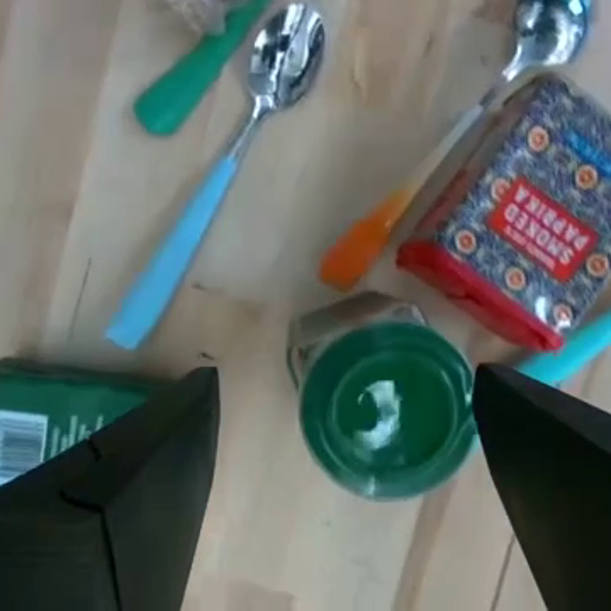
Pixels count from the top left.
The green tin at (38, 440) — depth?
20.8 centimetres
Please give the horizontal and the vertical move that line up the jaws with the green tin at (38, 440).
left: 11.2 centimetres, down: 6.6 centimetres
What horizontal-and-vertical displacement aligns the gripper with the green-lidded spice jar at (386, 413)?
right: 0.8 centimetres, down: 1.6 centimetres
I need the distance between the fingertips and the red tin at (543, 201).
12.5 centimetres
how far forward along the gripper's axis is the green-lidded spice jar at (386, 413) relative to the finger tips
2.0 centimetres
